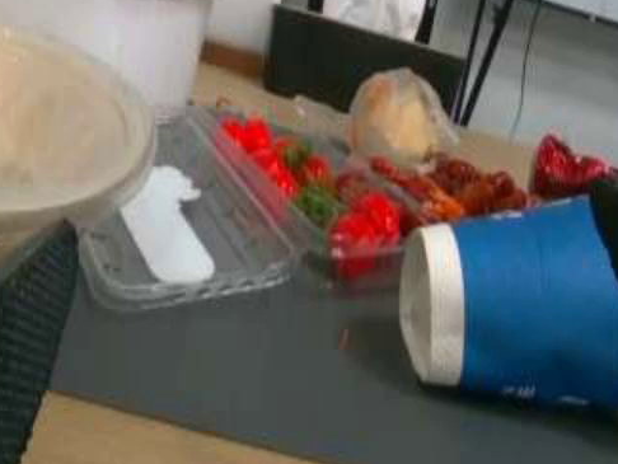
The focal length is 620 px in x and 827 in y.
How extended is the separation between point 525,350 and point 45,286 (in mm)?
222

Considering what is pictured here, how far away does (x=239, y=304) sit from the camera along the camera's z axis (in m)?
0.306

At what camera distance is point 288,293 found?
329mm

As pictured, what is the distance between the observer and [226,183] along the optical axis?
37.9cm

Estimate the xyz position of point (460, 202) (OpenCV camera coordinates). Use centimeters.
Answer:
(10.9, -1.6, 45.0)

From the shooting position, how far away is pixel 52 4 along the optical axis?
0.403 meters

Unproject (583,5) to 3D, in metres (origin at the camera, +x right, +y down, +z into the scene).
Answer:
(1.128, -0.699, 2.552)

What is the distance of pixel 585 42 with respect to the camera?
289.3cm

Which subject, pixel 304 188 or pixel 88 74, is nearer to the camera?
pixel 88 74

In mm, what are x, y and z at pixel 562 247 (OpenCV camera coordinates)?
(111, 5, 277)

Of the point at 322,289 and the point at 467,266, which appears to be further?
the point at 322,289

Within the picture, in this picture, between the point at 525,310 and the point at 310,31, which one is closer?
the point at 525,310

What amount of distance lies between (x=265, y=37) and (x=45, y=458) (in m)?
0.612

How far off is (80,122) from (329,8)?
501 mm

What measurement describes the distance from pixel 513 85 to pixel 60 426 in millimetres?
2975

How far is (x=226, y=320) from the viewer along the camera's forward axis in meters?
0.291

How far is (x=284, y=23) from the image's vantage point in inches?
26.84

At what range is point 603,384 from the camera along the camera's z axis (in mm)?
282

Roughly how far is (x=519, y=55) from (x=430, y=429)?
113.33 inches

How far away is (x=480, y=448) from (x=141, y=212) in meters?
0.201

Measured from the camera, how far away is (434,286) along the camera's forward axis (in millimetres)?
273

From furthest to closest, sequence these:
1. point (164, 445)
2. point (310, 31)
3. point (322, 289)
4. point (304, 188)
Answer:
point (310, 31) > point (304, 188) > point (322, 289) > point (164, 445)

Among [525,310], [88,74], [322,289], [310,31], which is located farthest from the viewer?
[310,31]
